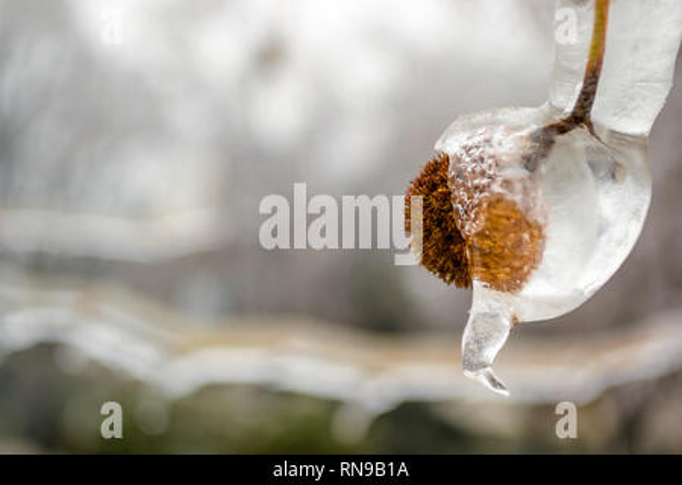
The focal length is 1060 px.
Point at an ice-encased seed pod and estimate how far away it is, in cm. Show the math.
Location: (537, 220)
Endpoints: (485, 384), (555, 114)
Size in pixels = √((555 − 485)² + (384 − 114)²) = 279 px
Actual size ≈ 5.1 cm
Distance from the camera = focal length × actual size / size in pixels = 1060 × 5.1 / 279 = 19.4 cm
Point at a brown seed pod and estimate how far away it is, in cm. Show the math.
Location: (438, 225)
Endpoints: (426, 164), (452, 284)
Size in pixels = √((452 − 426)² + (284 − 164)²) = 123 px
Actual size ≈ 2.4 cm
Distance from the camera = focal length × actual size / size in pixels = 1060 × 2.4 / 123 = 20.7 cm
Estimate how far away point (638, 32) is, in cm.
19.7
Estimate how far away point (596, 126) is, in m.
0.199
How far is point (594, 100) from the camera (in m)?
0.197
